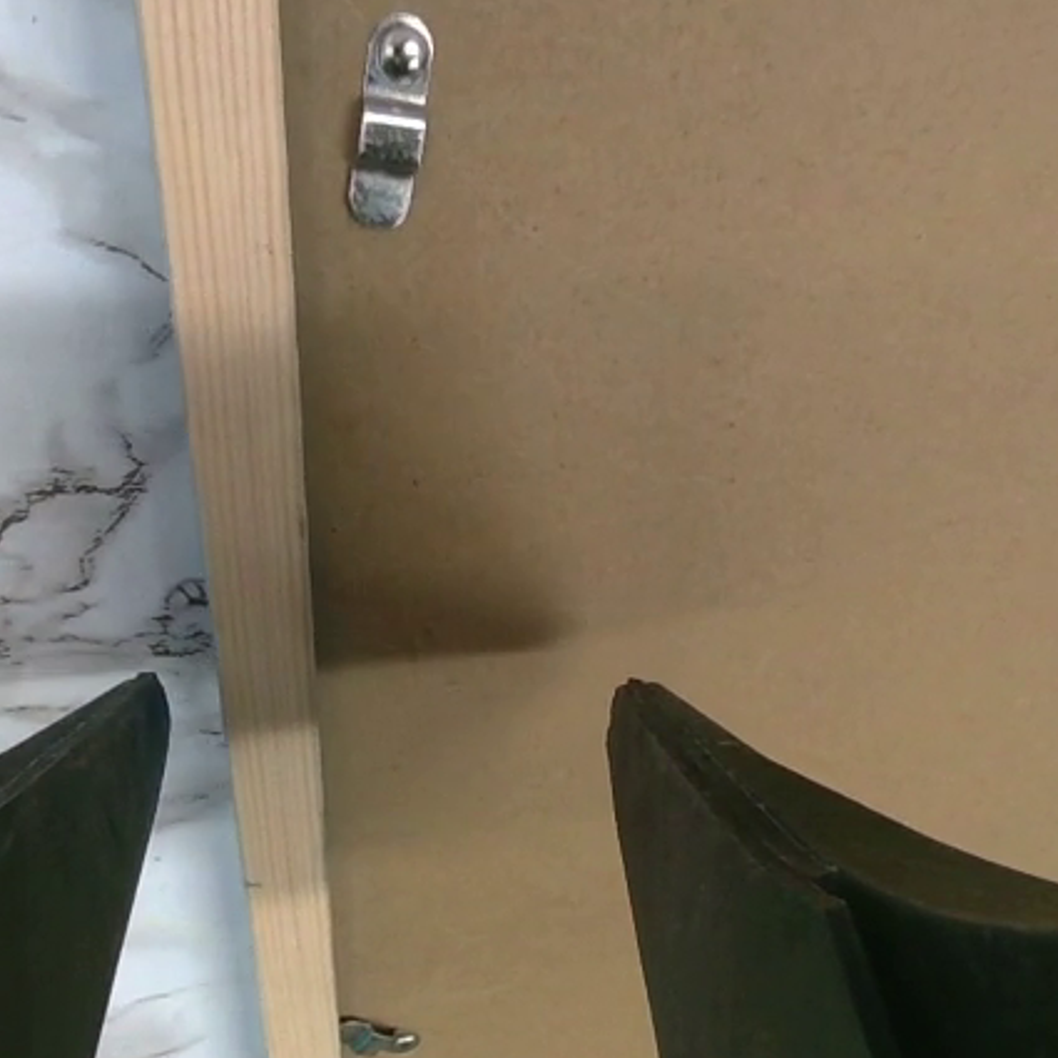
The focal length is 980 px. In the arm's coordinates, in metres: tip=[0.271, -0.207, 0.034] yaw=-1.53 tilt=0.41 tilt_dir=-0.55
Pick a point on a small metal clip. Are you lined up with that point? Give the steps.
Small metal clip: pixel (397, 73)
Going straight down, the gripper lands at: (373, 648)
Offset right in the picture ≈ 0.005 m
Offset up in the picture ≈ 0.085 m
Picture right, in the arm's axes = (cos(yaw), sin(yaw)) = (cos(-1.53), sin(-1.53)) = (0.041, -0.999)
Picture up, in the arm's axes = (-sin(yaw), cos(yaw)) = (0.999, 0.041)
Move = offset right × picture right + offset up × picture up = 0.005 × (0.041, -0.999) + 0.085 × (0.999, 0.041) = (0.085, -0.002) m
Goal = tip + move = (0.271, -0.207) + (0.085, -0.002) = (0.356, -0.209) m
Distance to move = √(0.085² + (-0.002)²) = 0.085 m
Lined up (within 0.02 m)? 0.085 ≥ 0.02, so no
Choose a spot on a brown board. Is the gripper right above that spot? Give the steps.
Brown board: pixel (772, 372)
Going straight down, the gripper lands at: (373, 648)
Offset right in the picture ≈ 0.064 m
Offset up in the picture ≈ 0.042 m
Picture right, in the arm's axes = (cos(yaw), sin(yaw)) = (cos(-1.53), sin(-1.53)) = (0.041, -0.999)
Picture up, in the arm's axes = (-sin(yaw), cos(yaw)) = (0.999, 0.041)
Move = offset right × picture right + offset up × picture up = 0.064 × (0.041, -0.999) + 0.042 × (0.999, 0.041) = (0.045, -0.062) m
Goal = tip + move = (0.271, -0.207) + (0.045, -0.062) = (0.316, -0.269) m
Distance to move = √(0.045² + (-0.062)²) = 0.077 m
Lined up (within 0.02 m)? 0.077 ≥ 0.02, so no
